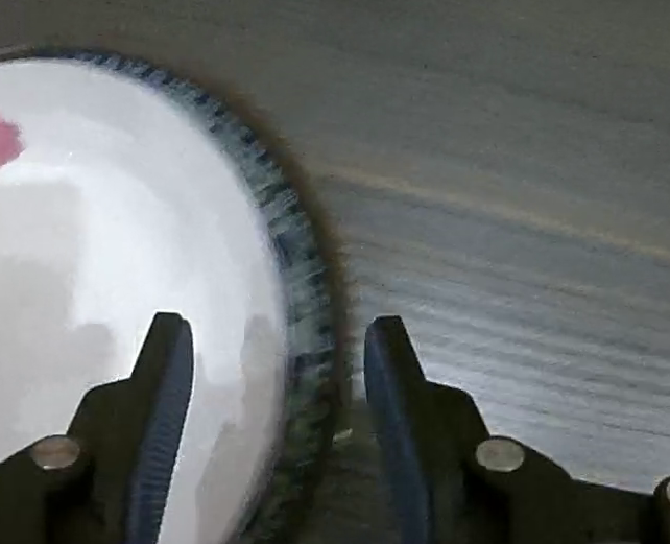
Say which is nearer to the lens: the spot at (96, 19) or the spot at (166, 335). The spot at (166, 335).
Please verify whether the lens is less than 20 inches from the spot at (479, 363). Yes.
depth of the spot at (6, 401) Around 7.1 inches.
